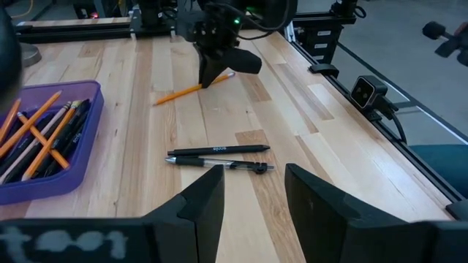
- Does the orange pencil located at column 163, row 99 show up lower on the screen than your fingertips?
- no
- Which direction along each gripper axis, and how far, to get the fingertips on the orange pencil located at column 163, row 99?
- left 142 millimetres, down 33 millimetres, forward 328 millimetres
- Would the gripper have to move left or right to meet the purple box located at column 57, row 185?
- left
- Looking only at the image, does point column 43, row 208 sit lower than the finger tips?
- yes
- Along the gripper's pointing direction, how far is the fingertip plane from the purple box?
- 134 millimetres
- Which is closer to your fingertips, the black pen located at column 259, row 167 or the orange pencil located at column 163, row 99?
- the black pen
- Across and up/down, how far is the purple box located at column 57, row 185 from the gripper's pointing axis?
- left 214 millimetres, down 91 millimetres
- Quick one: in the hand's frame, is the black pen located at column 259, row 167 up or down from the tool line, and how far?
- down 93 millimetres
